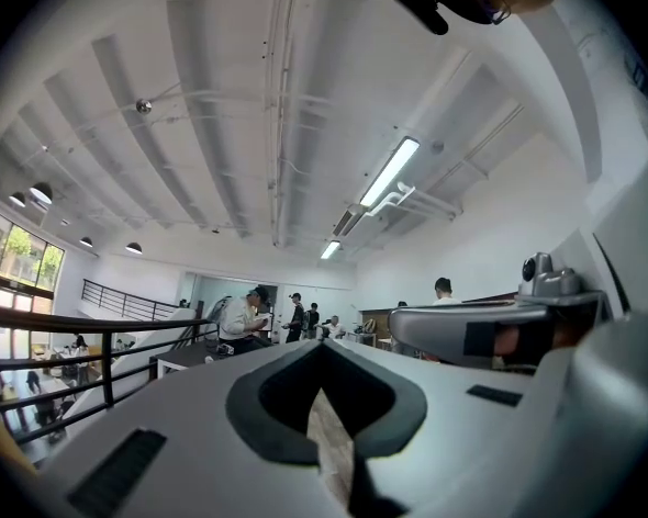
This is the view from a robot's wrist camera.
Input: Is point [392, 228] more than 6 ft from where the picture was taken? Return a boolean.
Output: true
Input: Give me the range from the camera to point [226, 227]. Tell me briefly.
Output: Somewhere near 13.6 ft.
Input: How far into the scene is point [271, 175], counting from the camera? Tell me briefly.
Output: About 8.2 ft from the camera.
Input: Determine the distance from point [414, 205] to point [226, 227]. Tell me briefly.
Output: I'd say 14.7 ft.
